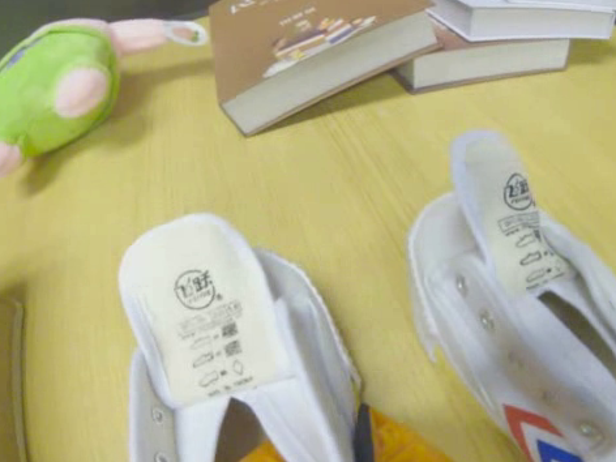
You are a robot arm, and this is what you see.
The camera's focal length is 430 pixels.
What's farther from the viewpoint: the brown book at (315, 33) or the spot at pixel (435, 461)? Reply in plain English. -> Of the brown book at (315, 33) and the spot at pixel (435, 461), the camera is farther from the brown book at (315, 33).
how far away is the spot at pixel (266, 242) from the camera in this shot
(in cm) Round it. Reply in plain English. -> Along the camera's viewing axis, the spot at pixel (266, 242) is 25 cm out.
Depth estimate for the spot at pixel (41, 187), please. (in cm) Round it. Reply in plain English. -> The depth of the spot at pixel (41, 187) is 33 cm.
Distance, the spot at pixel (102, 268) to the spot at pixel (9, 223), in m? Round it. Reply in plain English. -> The spot at pixel (102, 268) and the spot at pixel (9, 223) sit about 0.13 m from each other.
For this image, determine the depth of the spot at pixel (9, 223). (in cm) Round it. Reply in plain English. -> The spot at pixel (9, 223) is at a depth of 30 cm.
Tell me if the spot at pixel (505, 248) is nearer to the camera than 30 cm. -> Yep.
